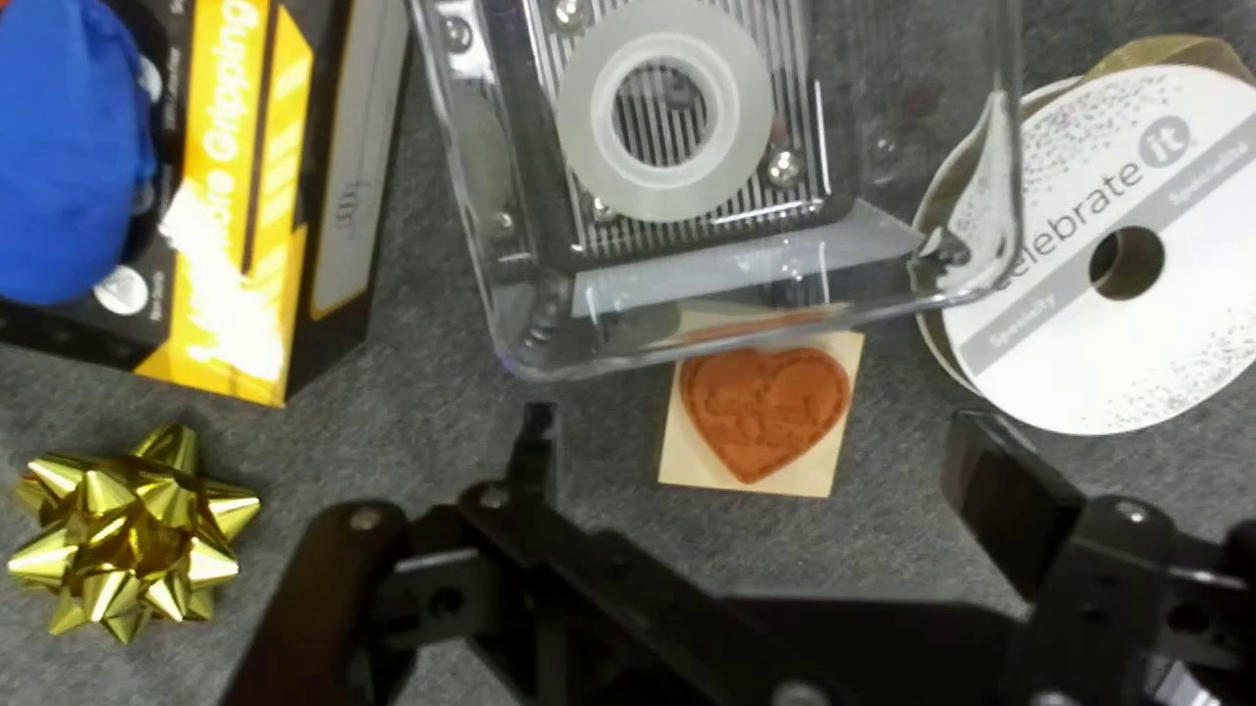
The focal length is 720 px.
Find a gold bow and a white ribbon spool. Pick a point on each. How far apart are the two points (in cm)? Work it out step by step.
Gold bow: pixel (133, 540), depth ≈ 20.8 cm
White ribbon spool: pixel (1090, 324), depth ≈ 19.6 cm
Offset in the image plane ≈ 27.5 cm
Depth offset = 20.8 − 19.6 = 1.2 cm
Distance = √(offset in the image plane² + depth offset²) = √(27.5² + 1.2²) = 27.5 cm
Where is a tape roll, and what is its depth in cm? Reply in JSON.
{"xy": [663, 108], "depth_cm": 18.5}
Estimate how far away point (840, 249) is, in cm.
17.6
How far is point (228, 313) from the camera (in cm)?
15.3
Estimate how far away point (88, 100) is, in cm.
13.1
